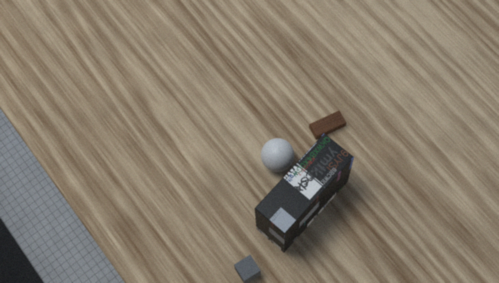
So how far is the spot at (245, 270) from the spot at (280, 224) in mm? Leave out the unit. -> 87
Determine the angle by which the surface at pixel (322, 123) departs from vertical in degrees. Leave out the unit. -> 90
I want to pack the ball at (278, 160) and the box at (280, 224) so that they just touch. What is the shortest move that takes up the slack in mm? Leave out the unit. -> 19
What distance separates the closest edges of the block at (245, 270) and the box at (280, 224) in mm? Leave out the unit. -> 33
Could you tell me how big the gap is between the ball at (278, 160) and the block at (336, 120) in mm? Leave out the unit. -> 38
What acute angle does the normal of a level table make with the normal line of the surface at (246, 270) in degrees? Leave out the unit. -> 0
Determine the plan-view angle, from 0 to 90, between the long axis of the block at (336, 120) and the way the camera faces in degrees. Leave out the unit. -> 69
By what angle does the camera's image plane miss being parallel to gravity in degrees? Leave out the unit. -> 68
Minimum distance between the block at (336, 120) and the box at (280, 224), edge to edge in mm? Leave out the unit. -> 28
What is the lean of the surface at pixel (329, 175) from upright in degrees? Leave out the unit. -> 90
